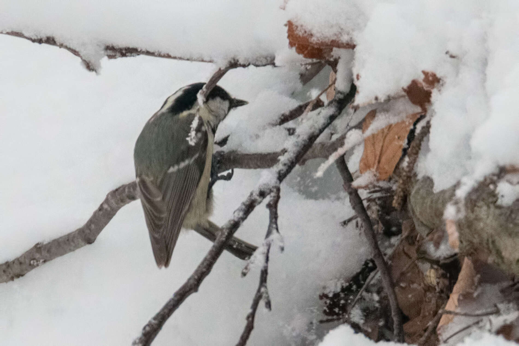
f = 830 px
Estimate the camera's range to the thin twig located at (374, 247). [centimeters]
33.2
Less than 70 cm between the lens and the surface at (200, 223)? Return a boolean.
True
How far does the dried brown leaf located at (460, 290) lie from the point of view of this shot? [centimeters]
30.7
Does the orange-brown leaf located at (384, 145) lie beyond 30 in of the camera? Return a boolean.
False
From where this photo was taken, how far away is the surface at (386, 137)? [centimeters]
32.1
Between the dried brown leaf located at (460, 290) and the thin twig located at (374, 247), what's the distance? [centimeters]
4.0
